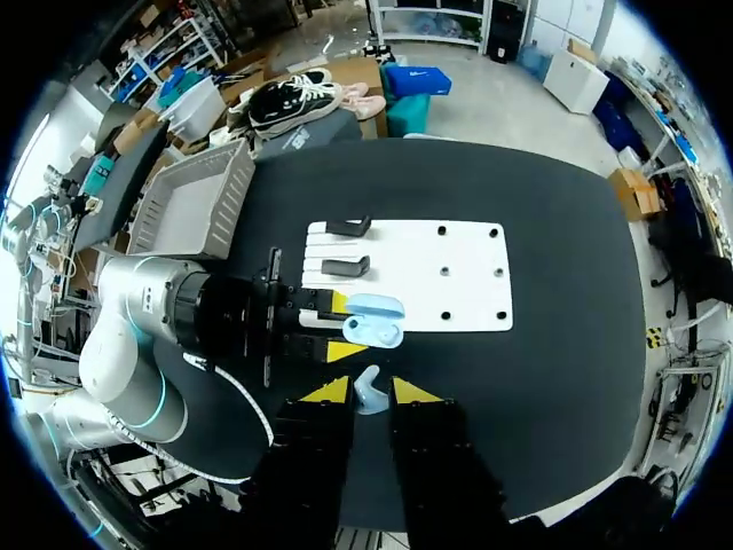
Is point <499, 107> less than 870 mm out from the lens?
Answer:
nope
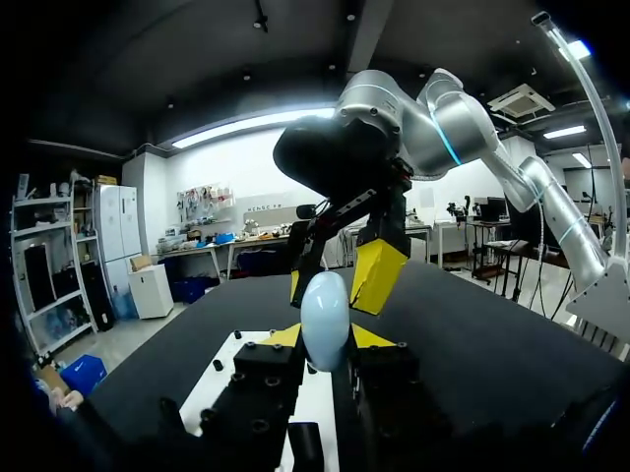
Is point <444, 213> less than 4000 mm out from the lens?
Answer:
yep
